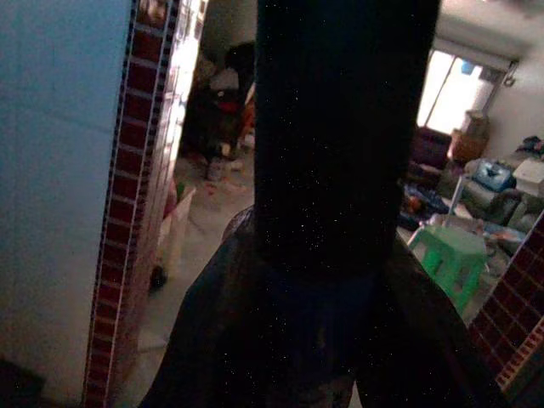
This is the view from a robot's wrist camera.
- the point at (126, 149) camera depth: 0.591 m.
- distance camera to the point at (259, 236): 0.063 m.
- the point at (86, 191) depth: 0.634 m.
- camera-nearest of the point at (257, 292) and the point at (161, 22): The point at (257, 292).
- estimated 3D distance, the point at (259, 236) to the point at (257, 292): 0.010 m.
